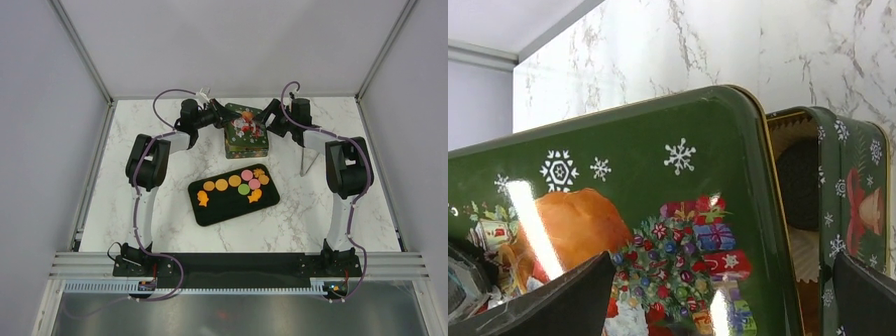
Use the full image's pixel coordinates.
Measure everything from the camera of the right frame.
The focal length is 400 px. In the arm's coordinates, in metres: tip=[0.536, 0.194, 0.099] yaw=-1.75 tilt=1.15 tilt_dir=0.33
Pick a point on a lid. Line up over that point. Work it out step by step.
Lid: at (638, 270)
Where the gripper would land: (721, 265)
Error right in the image: about -0.023 m
Error up in the image: about -0.001 m
Image right, in the arm's axes = (cos(yaw), sin(yaw)) = (cos(-1.75), sin(-1.75)) = (-0.178, -0.984)
Image up, in the arm's axes = (-sin(yaw), cos(yaw)) = (0.984, -0.178)
Move = error right * image right + error up * image up = -0.023 * (-0.178, -0.984) + (-0.001) * (0.984, -0.178) = (0.003, 0.023) m
Target = tip + move = (0.536, 0.194) + (0.003, 0.023) = (0.539, 0.217) m
Length of the move = sqrt(0.003^2 + 0.023^2) = 0.023 m
Lined up to begin with (within 0.02 m)? 0.023 >= 0.02, so no
